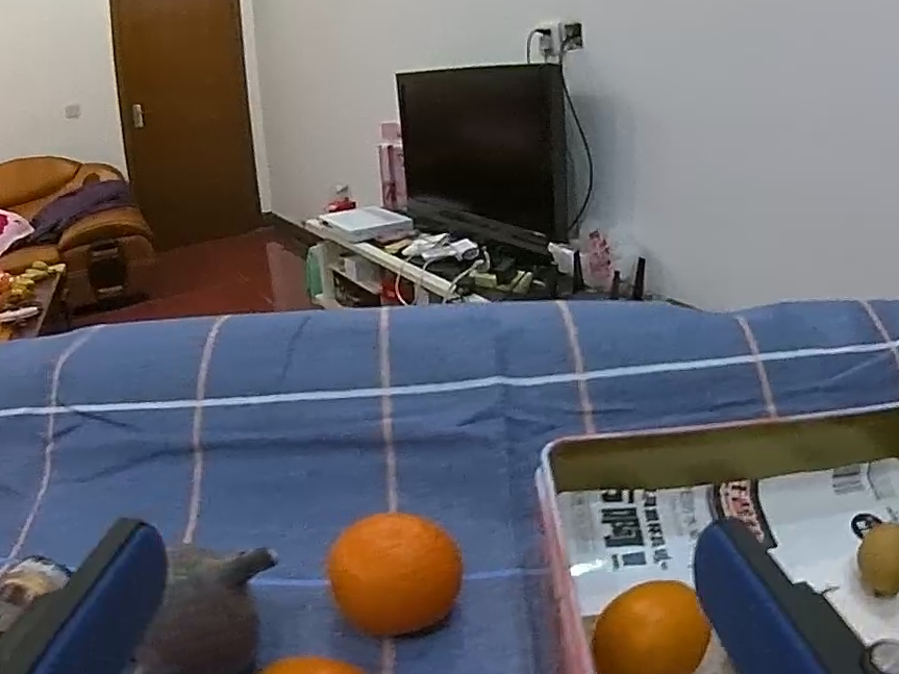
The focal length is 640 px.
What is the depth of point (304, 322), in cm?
31.8
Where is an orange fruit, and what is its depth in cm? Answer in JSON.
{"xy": [396, 568], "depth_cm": 20.1}
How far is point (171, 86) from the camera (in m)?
3.727
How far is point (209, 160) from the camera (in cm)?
402.9
